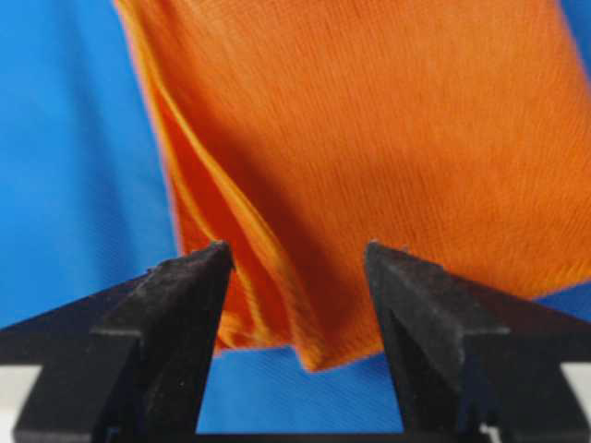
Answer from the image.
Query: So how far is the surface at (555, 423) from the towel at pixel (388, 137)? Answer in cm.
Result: 14.8 cm
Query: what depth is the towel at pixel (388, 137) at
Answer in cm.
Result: 20.6 cm
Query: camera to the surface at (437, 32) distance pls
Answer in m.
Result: 0.208 m
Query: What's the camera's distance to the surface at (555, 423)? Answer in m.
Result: 0.068 m
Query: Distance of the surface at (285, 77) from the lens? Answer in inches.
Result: 8.5 in
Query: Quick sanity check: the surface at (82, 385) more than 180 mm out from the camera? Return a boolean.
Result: false
